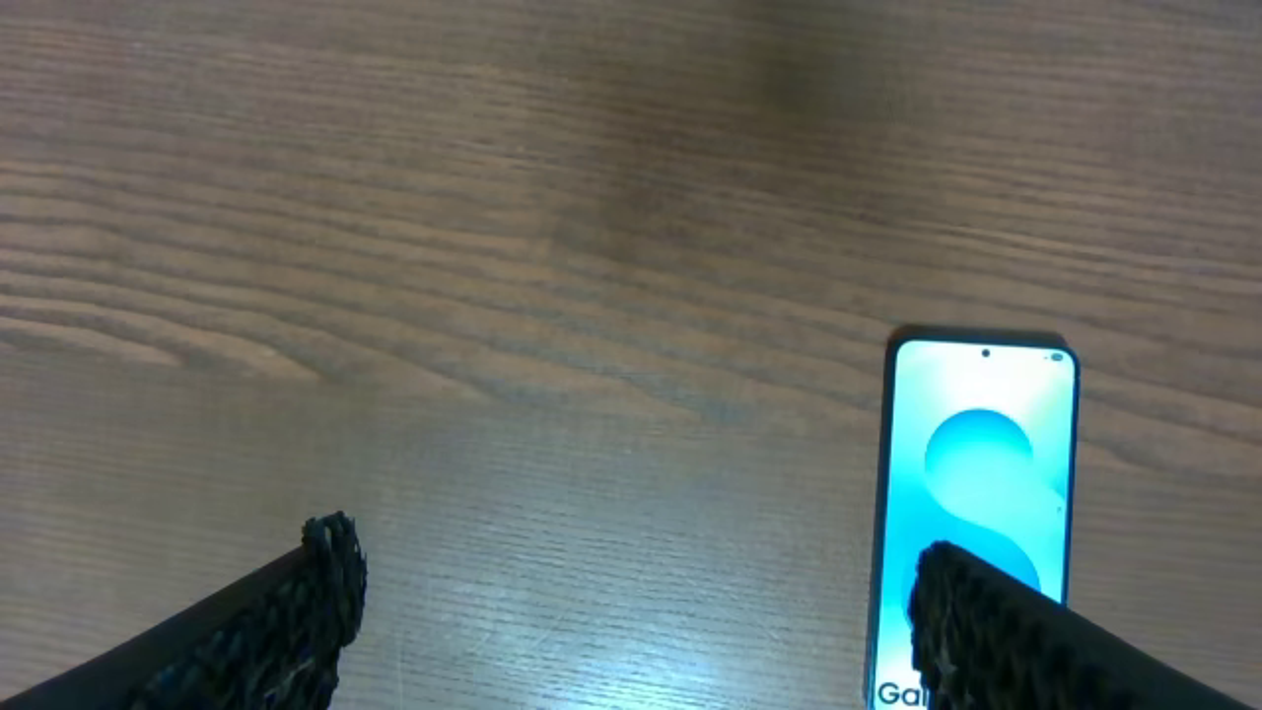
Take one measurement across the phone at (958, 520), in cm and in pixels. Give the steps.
True size ≈ 7.7 cm
Opposite edges: (875, 515), (1070, 528)
Size in pixels = √((1070 − 875)² + (528 − 515)²) = 195 px
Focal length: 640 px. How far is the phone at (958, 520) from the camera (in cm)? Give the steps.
Distance = focal length × true size ÷ size in pixels = 640 × 7.7 ÷ 195 = 25.3 cm
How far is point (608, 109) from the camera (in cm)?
27.1
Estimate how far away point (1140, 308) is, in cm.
26.5
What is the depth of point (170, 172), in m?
0.274
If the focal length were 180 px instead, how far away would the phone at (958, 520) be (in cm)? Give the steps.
Distance = focal length × true size ÷ size in pixels = 180 × 7.7 ÷ 195 = 7.1 cm
